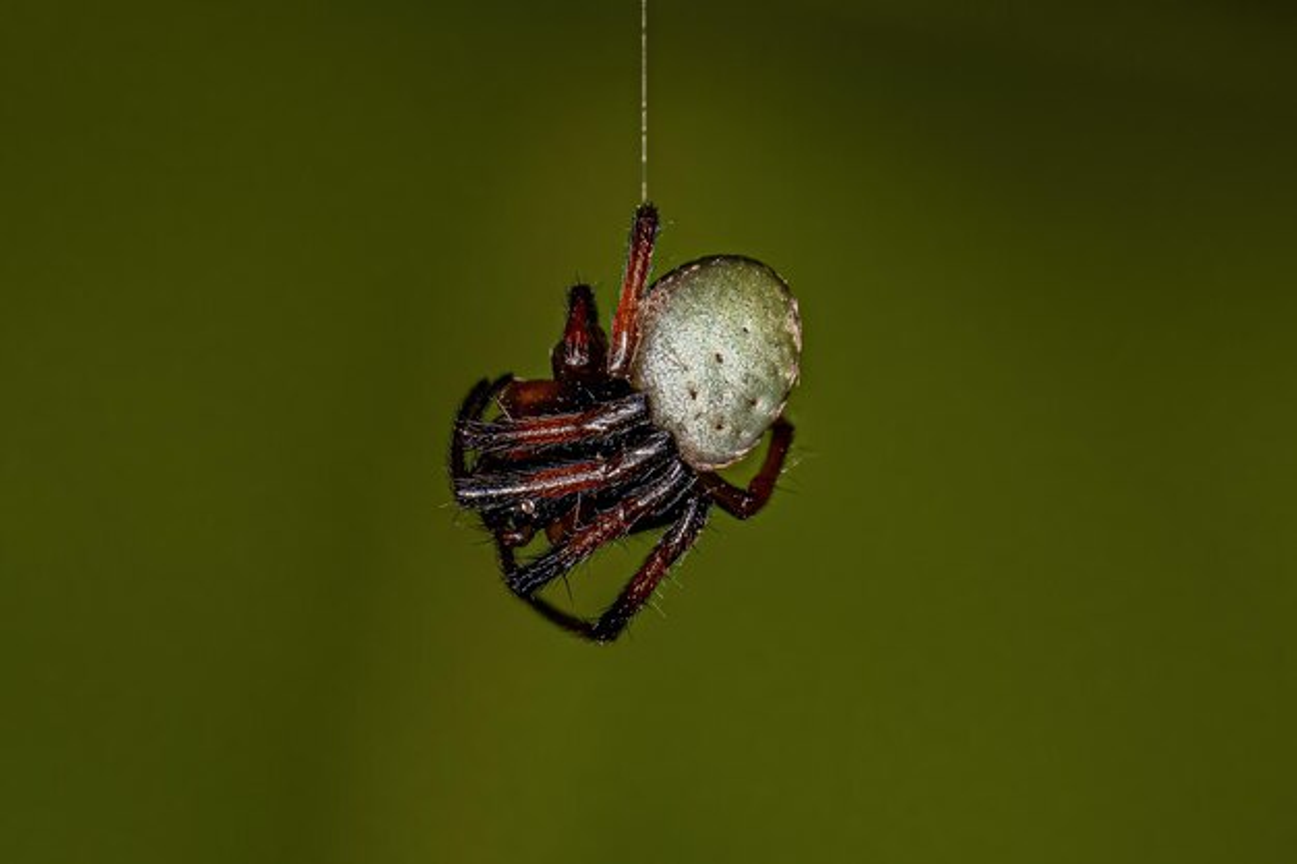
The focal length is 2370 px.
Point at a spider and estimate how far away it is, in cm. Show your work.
Pixel: (632, 423)
Edge pixels: (500, 564), (773, 274)
Size in pixels = sqrt((773 - 500)^2 + (564 - 274)^2) = 398 px
Actual size ≈ 1.1 cm
Distance from the camera = focal length * actual size / size in pixels = 2370 * 1.1 / 398 = 6.6 cm
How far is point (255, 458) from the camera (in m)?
0.084
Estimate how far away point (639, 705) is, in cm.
8.6
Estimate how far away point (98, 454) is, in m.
0.082
